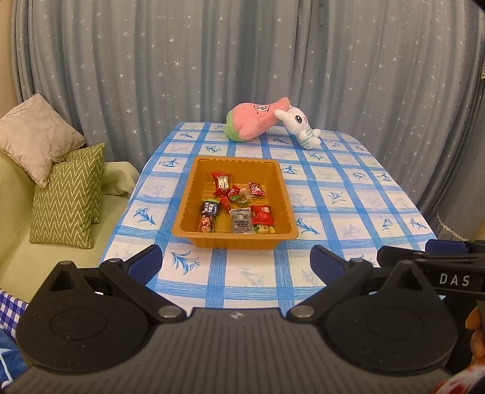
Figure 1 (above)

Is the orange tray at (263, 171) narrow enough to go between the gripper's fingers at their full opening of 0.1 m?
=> No
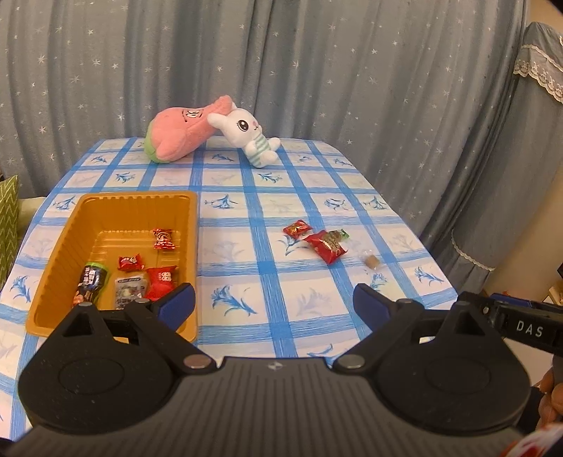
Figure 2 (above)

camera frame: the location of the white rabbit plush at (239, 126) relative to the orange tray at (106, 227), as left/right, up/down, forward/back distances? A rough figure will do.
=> Right by 0.22 m, up by 0.23 m and forward by 0.17 m
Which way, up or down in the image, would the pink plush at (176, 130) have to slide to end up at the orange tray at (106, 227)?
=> Down
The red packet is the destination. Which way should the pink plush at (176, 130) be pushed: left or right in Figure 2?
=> Right
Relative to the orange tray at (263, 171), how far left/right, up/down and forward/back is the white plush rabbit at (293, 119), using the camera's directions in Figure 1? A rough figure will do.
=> Right by 0.12 m, up by 0.19 m and forward by 0.13 m
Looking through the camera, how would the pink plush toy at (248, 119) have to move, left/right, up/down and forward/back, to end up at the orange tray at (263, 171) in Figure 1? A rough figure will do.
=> Right by 0.03 m, down by 0.19 m and back by 0.15 m
